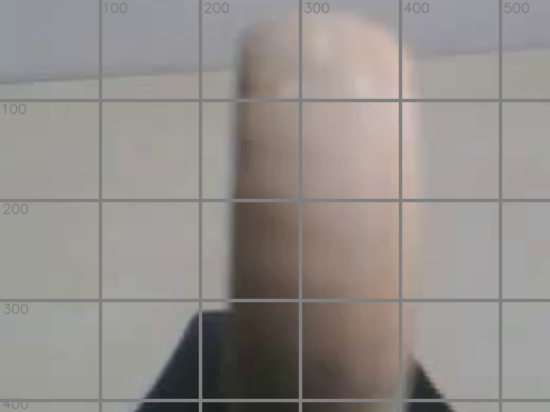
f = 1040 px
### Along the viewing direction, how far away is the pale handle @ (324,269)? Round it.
0.07 metres

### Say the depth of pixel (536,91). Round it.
0.48 metres

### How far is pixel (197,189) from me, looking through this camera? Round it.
0.46 metres

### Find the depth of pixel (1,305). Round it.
0.42 metres

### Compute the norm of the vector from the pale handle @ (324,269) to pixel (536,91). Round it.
0.43 metres

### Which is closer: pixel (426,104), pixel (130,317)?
Pixel (130,317)

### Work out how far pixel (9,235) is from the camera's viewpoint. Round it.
0.45 metres

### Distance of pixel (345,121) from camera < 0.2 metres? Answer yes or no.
Yes

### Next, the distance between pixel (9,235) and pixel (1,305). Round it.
0.04 metres

